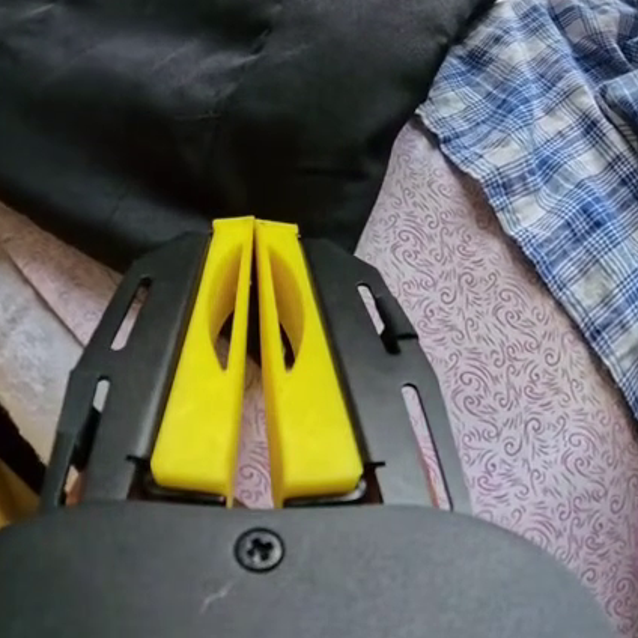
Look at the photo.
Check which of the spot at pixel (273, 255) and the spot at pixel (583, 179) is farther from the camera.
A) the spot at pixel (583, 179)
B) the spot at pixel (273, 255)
A
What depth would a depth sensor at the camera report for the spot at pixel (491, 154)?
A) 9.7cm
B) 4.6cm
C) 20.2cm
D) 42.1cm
C
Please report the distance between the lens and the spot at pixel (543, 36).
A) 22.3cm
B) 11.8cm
A
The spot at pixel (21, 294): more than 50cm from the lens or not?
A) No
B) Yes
A
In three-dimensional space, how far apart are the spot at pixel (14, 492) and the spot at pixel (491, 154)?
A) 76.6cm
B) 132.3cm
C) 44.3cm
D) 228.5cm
C
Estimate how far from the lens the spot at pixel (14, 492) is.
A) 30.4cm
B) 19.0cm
A
